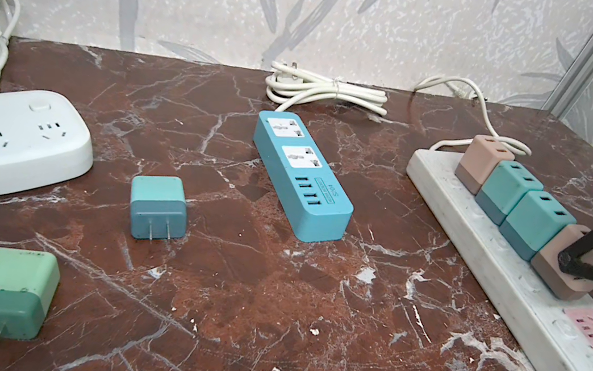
[INFO] depth to pixel (28, 174): 291 mm
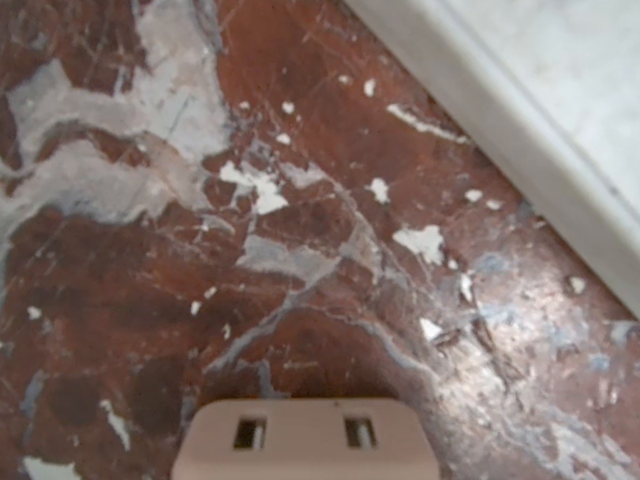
[INFO] depth to pixel (383, 359): 101 mm
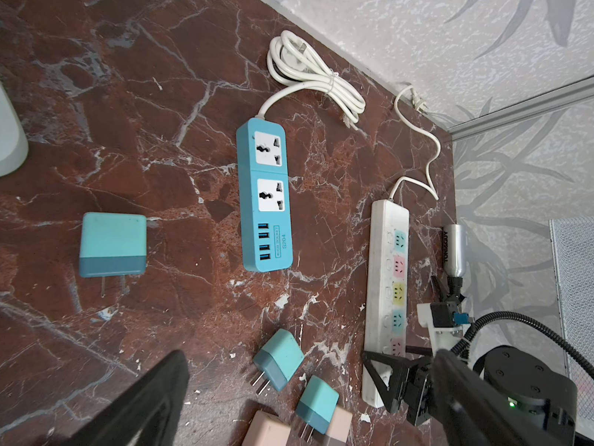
[INFO] depth to pixel (561, 44): 427 mm
